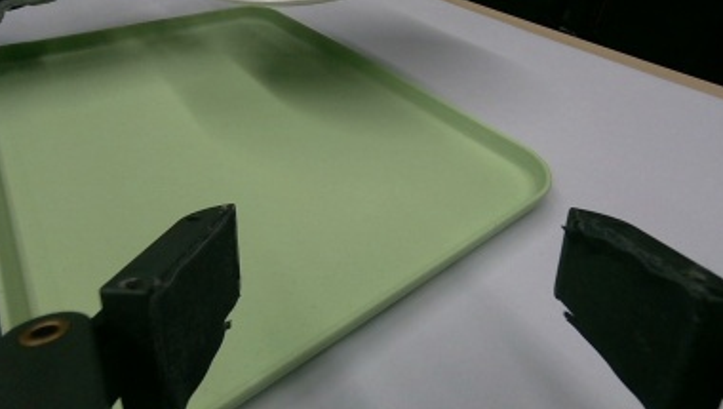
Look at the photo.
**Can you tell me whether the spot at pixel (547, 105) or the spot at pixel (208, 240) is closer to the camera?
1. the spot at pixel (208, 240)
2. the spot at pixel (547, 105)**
1

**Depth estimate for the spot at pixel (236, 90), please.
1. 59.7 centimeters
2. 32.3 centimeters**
2

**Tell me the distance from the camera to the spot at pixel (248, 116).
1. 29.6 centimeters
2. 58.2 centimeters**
1

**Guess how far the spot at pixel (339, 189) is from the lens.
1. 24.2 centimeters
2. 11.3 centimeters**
1

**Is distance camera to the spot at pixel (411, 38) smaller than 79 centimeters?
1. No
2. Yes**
2

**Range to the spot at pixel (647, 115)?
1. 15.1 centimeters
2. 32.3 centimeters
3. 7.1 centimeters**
2

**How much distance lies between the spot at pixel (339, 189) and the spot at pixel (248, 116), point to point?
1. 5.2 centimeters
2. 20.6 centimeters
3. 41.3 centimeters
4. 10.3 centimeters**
4

